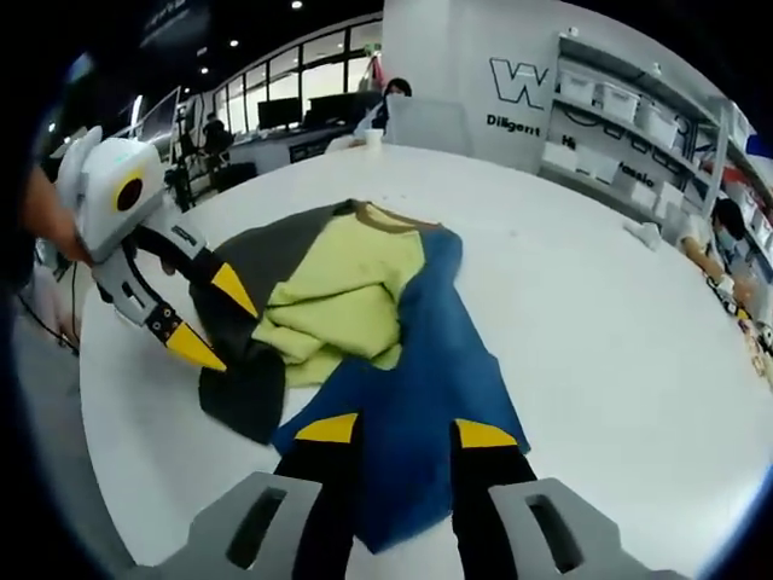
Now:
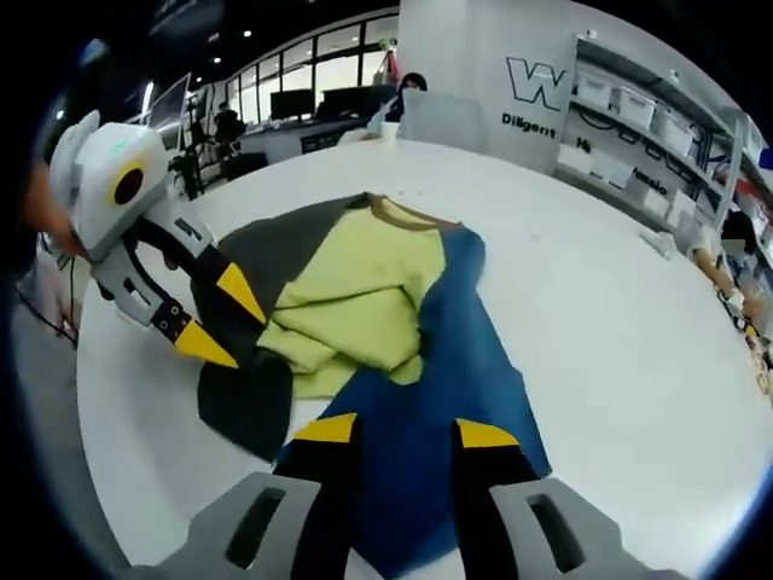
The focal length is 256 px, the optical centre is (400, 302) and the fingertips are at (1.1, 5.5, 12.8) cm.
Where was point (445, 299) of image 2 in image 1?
[422, 293]
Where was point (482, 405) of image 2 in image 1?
[459, 387]
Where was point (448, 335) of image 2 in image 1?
[425, 325]
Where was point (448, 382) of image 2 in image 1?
[426, 367]
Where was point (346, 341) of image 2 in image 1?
[333, 333]
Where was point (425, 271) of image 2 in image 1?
[404, 268]
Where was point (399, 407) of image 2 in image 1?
[383, 391]
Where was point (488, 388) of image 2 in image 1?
[464, 372]
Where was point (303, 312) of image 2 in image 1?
[294, 309]
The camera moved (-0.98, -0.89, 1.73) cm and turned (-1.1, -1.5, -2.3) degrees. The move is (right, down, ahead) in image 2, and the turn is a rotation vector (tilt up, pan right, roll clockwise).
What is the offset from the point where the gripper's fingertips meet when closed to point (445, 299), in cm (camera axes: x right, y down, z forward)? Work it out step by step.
In image 1: (422, 293)
Lens distortion: small
Without the rotation = (422, 293) rotated by (1.1, 1.5, 2.3) degrees = (429, 289)
Parallax in x = 429 − 445 = -16 px
Pixels from centre = 429 − 400 = 29 px
Depth = (focal length × move right − pixels from centre × move ahead) / parallax = (256 × (-0.98) − 29 × 1.73) / (-16) = (-250.88 − 50.17) / (-16) = -301.05 / (-16) = 18.8 cm
Right of the camera = (x − centre x) × depth / focal length = (445 − 400) × 18.8 / 256 = 3.3 cm
Down from the camera = (y − centre y) × depth / focal length = (299 − 302) × 18.8 / 256 = -0.2 cm
From the fingertips = (right, down, depth) − fingertips = (3.3, -0.2, 18.8) − (1.1, 5.5, 12.8) = (2.2, -5.7, 6.0) cm
Is that point where the fingertips would close? no
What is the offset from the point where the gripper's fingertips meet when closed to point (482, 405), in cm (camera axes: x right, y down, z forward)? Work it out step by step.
In image 1: (459, 387)
Lens distortion: too large to triangulate
Depth ≈ 13.9 cm
Right of the camera ≈ 4.9 cm
Down from the camera ≈ 6.2 cm
From the fingertips = (right, down, depth) − fingertips = (4.9, 6.2, 13.9) − (1.1, 5.5, 12.8) = (3.8, 0.7, 1.1) cm
Is that point where the fingertips would close? maybe
